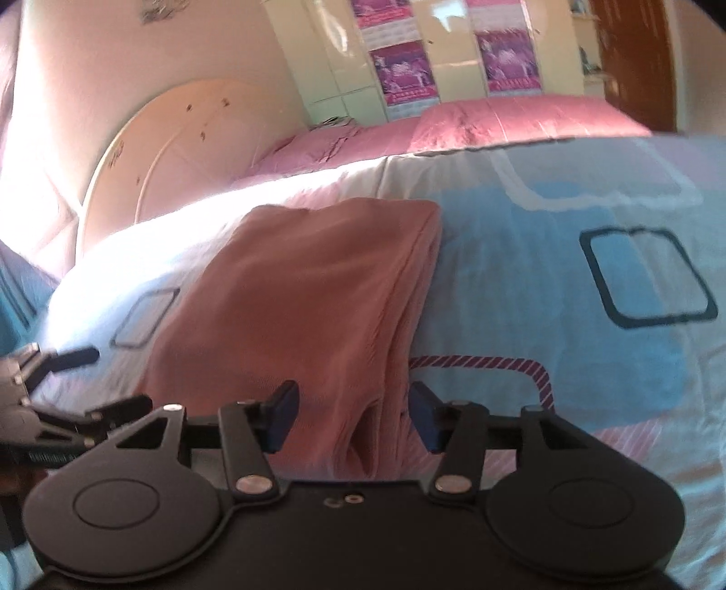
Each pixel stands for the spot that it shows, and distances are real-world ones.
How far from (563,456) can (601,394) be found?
5.25 inches

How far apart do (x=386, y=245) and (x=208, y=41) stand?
2010 mm

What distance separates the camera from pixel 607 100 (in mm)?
1788

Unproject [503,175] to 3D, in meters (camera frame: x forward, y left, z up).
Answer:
(0.343, -0.171, 0.159)

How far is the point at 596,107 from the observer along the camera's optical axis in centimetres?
105.9

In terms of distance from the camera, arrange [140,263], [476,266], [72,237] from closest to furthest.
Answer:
[476,266]
[140,263]
[72,237]

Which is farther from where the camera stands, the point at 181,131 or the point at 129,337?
the point at 181,131

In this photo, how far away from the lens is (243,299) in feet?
0.802

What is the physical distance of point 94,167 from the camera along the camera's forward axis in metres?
0.923

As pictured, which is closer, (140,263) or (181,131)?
(140,263)

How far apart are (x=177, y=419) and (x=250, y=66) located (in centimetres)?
231.7

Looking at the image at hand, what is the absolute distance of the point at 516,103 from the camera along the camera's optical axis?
127.3 cm

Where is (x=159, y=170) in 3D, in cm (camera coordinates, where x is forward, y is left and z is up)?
(114.6, 80.7, 58.8)

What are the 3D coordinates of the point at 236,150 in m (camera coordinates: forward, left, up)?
(1.560, 0.626, 0.854)

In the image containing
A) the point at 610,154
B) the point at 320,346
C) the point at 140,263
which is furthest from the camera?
the point at 140,263

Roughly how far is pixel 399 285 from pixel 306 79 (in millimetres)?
2555

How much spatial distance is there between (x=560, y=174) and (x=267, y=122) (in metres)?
1.941

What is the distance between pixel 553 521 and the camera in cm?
4.2

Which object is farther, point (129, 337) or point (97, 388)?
point (129, 337)

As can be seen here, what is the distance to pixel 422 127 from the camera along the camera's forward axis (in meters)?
1.314

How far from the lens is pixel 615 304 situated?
184 mm

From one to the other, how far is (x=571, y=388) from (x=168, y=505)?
0.196 meters

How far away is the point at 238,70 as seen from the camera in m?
1.567
